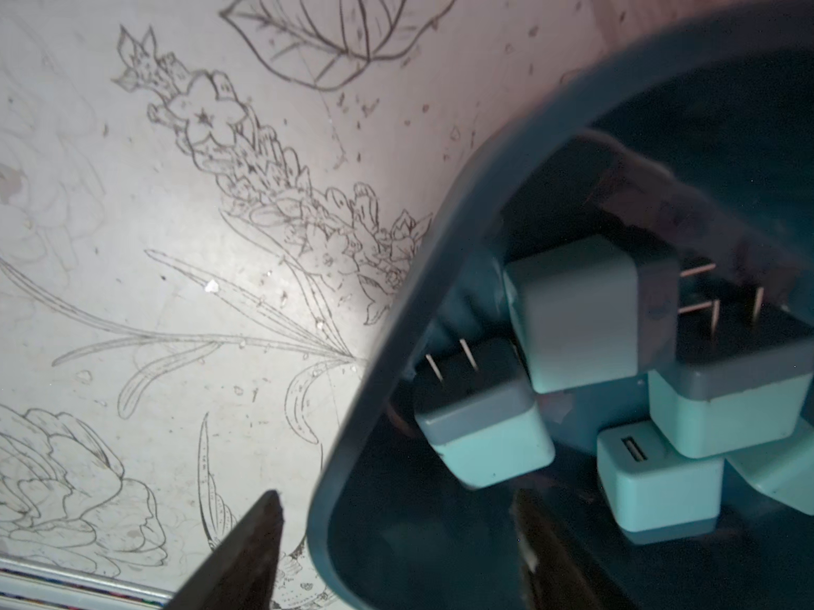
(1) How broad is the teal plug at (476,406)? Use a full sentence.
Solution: In reality, the teal plug at (476,406) is 39 millimeters wide.
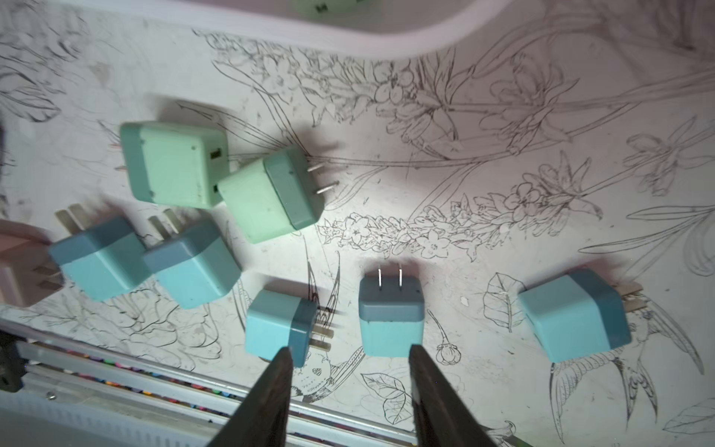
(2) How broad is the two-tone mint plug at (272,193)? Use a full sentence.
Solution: In reality, the two-tone mint plug at (272,193) is 49 millimeters wide.
